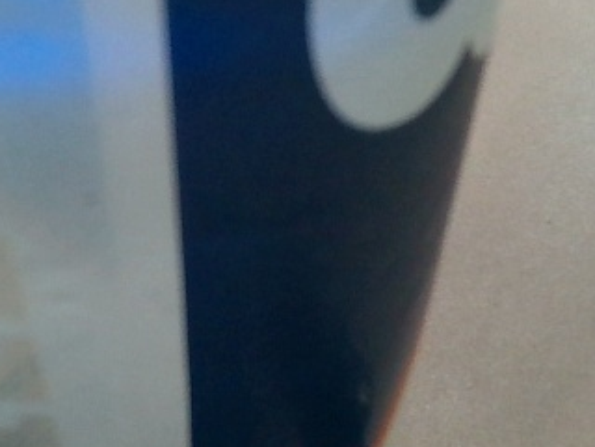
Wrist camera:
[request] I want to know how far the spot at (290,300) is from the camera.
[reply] I'd say 66 mm.
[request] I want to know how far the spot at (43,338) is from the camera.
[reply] I'd say 61 mm.
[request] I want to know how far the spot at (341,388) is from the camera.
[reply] I'd say 79 mm.
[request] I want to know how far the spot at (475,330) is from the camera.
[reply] I'd say 250 mm.
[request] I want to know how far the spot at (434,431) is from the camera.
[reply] I'd say 221 mm.
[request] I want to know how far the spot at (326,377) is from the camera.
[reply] I'd say 76 mm.
